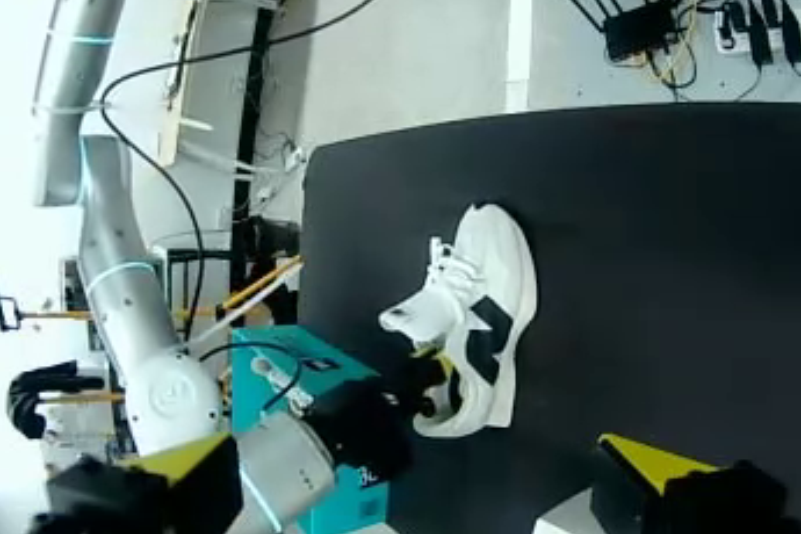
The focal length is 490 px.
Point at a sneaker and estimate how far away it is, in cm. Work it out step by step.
Position in the image: (474, 307)
Edges: (445, 244), (486, 426)
Apparent size = √((486 − 445)² + (426 − 244)²) = 187 px
True size ≈ 23.2 cm
Depth = focal length × true size ÷ apparent size = 490 × 23.2 ÷ 187 = 60.8 cm
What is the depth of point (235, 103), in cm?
343.1
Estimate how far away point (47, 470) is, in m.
2.74
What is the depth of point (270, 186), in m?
3.22
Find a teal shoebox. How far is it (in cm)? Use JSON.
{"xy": [356, 504], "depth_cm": 77.6}
